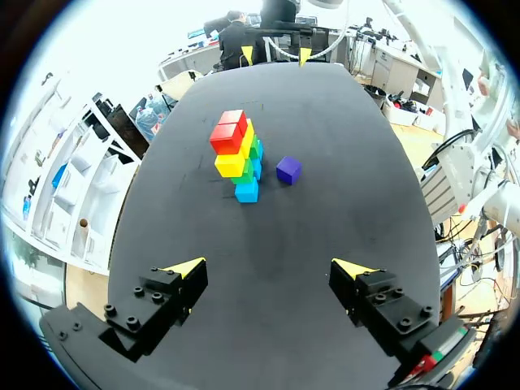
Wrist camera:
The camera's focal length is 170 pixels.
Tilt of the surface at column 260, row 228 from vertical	90 deg
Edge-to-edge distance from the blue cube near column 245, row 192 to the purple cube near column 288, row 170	36 millimeters
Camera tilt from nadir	30 deg
